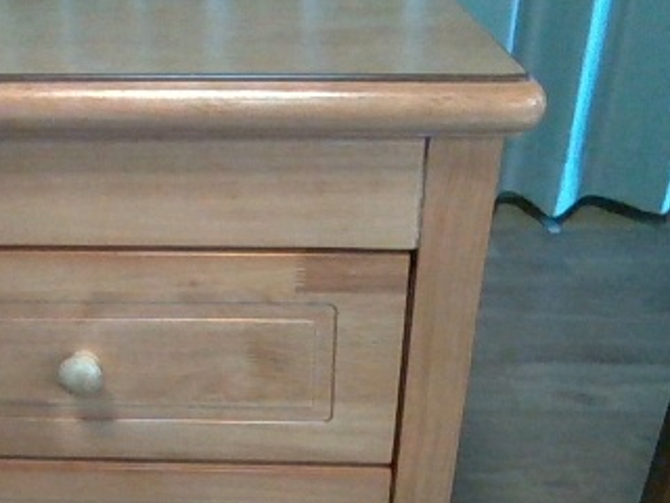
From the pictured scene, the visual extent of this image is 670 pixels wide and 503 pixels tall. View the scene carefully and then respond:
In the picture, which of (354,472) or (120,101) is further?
(354,472)

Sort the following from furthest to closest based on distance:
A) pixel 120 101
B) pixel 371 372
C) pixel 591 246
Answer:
pixel 591 246 > pixel 371 372 > pixel 120 101

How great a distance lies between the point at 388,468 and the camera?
514 millimetres

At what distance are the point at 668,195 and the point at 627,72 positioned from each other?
214 millimetres

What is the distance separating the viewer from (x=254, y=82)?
39.9cm

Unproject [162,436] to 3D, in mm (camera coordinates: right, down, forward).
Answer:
(-106, 113, 496)

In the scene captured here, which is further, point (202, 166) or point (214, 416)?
point (214, 416)

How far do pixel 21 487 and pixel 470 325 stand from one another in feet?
0.98

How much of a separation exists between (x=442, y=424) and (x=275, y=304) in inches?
5.02

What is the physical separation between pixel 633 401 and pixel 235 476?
64.7cm

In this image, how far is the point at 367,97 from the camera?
0.40 metres

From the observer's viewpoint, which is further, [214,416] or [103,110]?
[214,416]

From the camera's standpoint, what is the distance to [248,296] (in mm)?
456

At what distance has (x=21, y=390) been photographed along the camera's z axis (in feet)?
1.57

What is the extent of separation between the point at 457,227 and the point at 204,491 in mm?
232

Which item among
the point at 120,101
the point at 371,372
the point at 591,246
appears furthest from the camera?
the point at 591,246

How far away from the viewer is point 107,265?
0.44m

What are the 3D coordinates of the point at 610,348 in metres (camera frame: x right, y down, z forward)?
(0.354, 0.128, 1.104)

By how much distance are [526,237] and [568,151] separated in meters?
0.15

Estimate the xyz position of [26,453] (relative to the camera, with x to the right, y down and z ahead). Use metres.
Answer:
(-0.194, 0.126, 0.499)

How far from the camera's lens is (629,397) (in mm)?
1010

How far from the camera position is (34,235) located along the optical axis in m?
0.43

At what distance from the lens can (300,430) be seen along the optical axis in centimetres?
49.7
